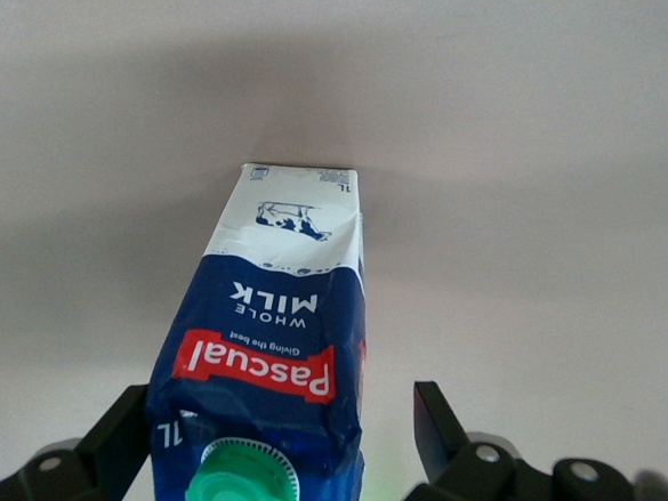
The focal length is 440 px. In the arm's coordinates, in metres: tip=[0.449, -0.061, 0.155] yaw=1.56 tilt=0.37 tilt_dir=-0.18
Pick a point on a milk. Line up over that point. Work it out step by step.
Milk: at (276, 296)
Spot straight below the gripper: (309, 211)
Error right in the picture ≈ -0.006 m
Error up in the picture ≈ 0.019 m (measured parallel to the ground, though from here the point appears below the landing spot)
Picture right, in the arm's axes = (cos(yaw), sin(yaw)) = (cos(1.56), sin(1.56)) = (0.011, 1.000)
Picture up, in the arm's axes = (-sin(yaw), cos(yaw)) = (-1.000, 0.011)
Move = error right × picture right + error up × picture up = -0.006 × (0.011, 1.000) + 0.019 × (-1.000, 0.011) = (-0.019, -0.006) m
Target = tip + move = (0.449, -0.061) + (-0.019, -0.006) = (0.430, -0.067) m
Length of the move = √((-0.019)² + (-0.006)²) = 0.01992 m
Already lined up (within 0.02 m)? 0.01992 < 0.02, so yes
